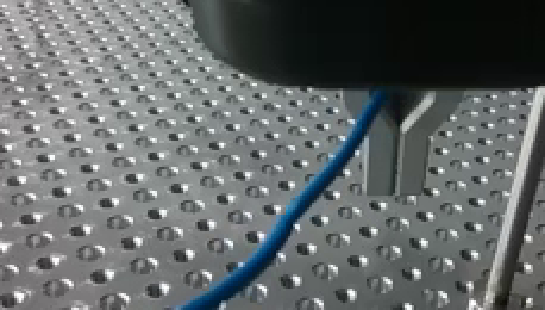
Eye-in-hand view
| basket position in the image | can't see any basket |
